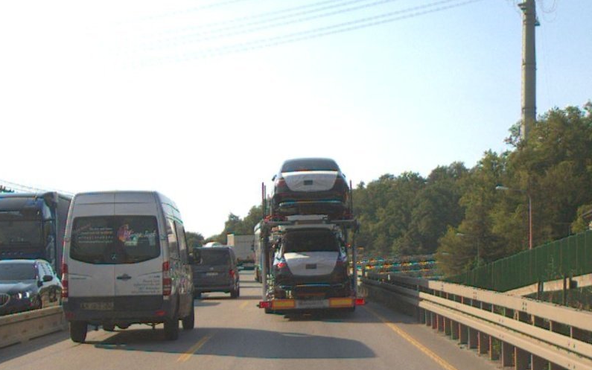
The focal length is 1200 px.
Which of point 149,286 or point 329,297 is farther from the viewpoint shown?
point 329,297

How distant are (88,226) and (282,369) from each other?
611 centimetres

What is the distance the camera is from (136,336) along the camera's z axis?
23115mm

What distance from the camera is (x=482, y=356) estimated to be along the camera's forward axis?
17.5m

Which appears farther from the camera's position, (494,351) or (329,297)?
(329,297)

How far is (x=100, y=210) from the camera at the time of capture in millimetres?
20777

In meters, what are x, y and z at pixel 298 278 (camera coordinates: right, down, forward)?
(0.06, 2.21, 29.64)

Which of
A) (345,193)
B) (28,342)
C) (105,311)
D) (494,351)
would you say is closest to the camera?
(494,351)

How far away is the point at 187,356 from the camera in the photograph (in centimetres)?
1816

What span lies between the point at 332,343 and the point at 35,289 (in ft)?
31.5

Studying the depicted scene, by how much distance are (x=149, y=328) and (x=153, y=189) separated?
7.94 feet

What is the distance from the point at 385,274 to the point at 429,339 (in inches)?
690

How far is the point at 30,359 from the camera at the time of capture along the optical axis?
18.3 metres

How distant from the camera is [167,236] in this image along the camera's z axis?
2108 centimetres

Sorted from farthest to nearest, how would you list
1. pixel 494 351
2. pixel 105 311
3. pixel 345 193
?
pixel 345 193 → pixel 105 311 → pixel 494 351

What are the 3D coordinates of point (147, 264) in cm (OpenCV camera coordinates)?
(-256, 131, 2067)

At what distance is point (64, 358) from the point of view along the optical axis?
60.6 feet

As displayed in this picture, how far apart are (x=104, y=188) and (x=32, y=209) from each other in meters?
23.1

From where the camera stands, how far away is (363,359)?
674 inches

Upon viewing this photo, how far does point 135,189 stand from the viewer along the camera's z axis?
2081 cm

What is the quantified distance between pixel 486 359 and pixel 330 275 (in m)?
11.2

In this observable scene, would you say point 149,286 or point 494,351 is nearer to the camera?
point 494,351

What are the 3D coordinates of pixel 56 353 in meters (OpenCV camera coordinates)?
(-3.91, 2.62, 19.64)
